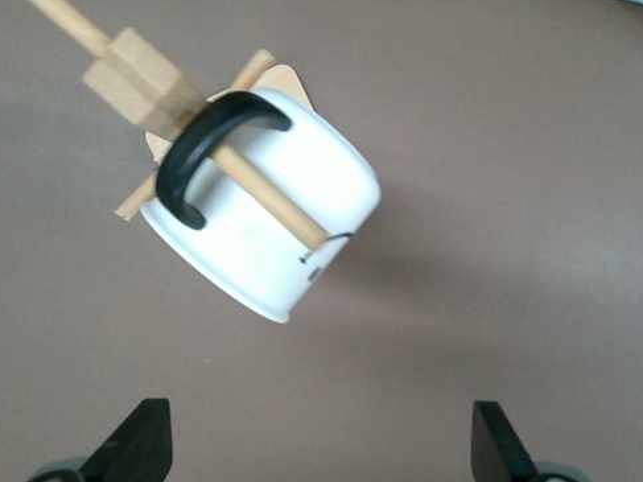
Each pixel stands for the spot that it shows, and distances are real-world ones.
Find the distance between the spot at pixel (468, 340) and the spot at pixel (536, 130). 23.1 centimetres.
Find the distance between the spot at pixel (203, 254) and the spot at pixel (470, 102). 38.5 centimetres.
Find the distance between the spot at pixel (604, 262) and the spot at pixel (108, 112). 53.2 centimetres.
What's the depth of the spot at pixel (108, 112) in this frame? 51.7 centimetres.
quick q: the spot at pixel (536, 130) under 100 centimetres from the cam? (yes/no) Yes.
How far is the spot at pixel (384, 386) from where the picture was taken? 52.8 centimetres.
